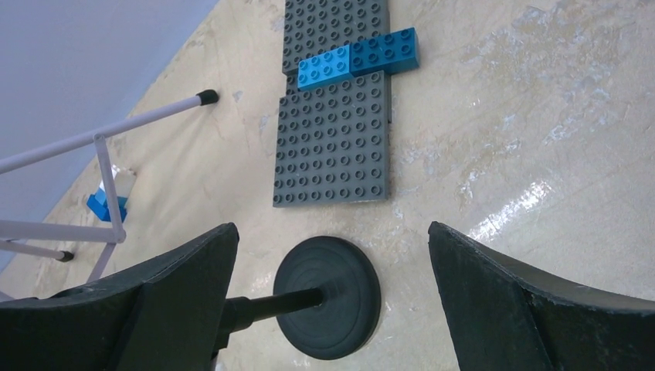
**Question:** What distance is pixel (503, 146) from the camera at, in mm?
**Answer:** About 278 millimeters from the camera.

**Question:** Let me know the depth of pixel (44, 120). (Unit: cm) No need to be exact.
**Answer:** Roughly 56 centimeters.

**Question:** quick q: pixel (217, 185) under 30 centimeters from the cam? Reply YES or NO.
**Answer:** NO

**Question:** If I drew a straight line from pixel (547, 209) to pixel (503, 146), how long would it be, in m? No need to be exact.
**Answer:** ~0.06 meters

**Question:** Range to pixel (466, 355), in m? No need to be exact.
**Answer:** Estimated at 0.11 meters.

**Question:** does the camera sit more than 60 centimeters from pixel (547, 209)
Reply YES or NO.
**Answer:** NO

